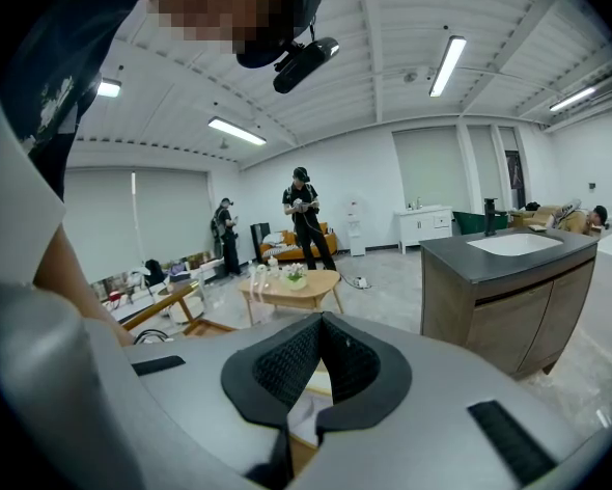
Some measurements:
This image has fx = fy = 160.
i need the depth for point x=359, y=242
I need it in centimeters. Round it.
Somewhere near 300 centimeters.
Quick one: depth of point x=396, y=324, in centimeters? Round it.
108 centimeters.
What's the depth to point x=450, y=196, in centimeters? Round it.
Its depth is about 236 centimeters.
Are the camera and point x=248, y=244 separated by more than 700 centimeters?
No.
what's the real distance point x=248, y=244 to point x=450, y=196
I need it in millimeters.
Around 5020 millimeters.
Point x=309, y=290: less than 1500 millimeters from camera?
Yes.
